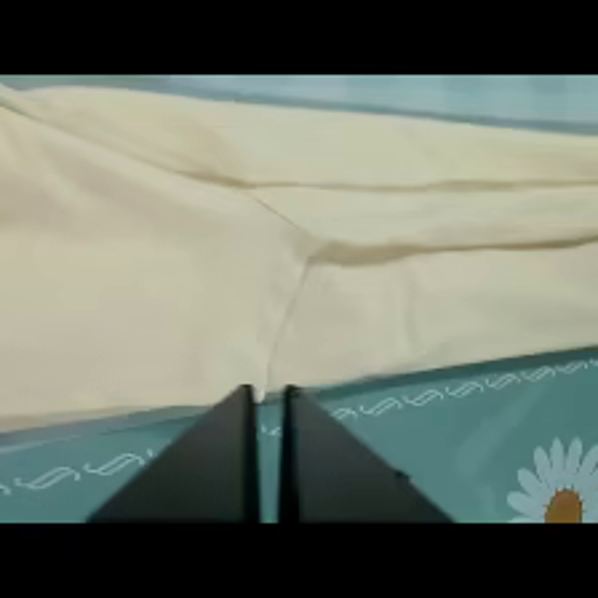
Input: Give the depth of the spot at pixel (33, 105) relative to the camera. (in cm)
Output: 33.4 cm
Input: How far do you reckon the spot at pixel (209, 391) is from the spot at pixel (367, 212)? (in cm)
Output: 15.2 cm
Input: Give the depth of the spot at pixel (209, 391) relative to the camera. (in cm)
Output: 37.1 cm
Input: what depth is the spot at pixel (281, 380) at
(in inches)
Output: 15.3 in
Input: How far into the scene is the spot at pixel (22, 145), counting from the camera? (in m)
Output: 0.331 m
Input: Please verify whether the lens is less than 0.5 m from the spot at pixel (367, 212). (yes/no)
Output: yes
